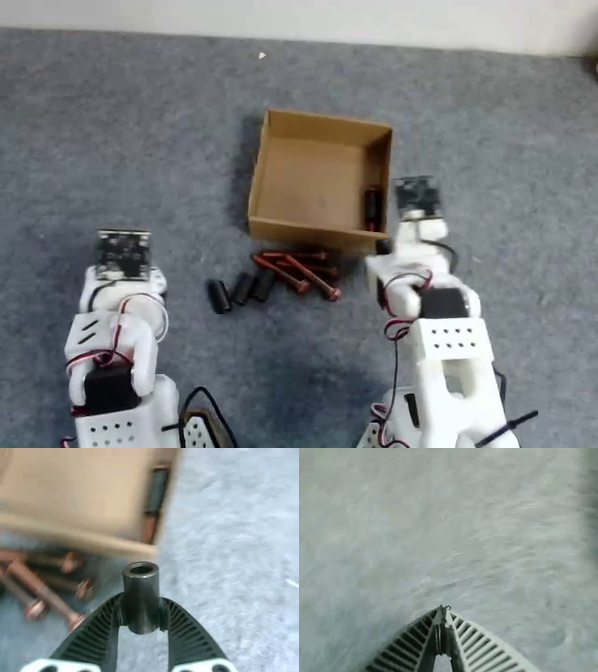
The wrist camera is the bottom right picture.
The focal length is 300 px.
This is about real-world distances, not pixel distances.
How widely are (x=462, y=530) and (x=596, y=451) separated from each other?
0.495ft

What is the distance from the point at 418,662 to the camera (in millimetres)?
94

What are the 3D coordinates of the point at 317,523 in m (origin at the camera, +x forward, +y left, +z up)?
(0.323, 0.139, 0.038)

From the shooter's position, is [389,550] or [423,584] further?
[389,550]

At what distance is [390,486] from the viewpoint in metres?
0.327

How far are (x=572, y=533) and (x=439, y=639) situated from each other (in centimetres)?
16.6

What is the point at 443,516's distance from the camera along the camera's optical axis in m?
0.282

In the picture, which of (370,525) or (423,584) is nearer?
(423,584)

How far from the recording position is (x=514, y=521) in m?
0.258

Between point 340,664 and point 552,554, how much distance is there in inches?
7.13

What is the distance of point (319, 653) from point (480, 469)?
8.85 inches

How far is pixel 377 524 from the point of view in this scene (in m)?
0.299

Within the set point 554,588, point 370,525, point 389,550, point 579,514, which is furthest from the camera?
point 370,525

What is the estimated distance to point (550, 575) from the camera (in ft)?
0.719

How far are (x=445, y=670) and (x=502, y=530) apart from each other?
0.125 m

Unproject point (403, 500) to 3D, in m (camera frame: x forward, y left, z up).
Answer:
(0.310, 0.047, 0.062)

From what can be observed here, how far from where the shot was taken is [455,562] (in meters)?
0.249

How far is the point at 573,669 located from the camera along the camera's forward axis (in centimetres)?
17.9

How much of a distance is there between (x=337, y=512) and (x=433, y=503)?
0.107m

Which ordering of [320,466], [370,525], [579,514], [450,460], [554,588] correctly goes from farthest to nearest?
[320,466] > [450,460] > [370,525] > [579,514] > [554,588]

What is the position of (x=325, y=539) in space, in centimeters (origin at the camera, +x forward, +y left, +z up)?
(30.5, 12.3, 2.0)

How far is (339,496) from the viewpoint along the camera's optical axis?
340 millimetres

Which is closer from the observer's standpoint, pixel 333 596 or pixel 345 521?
pixel 333 596
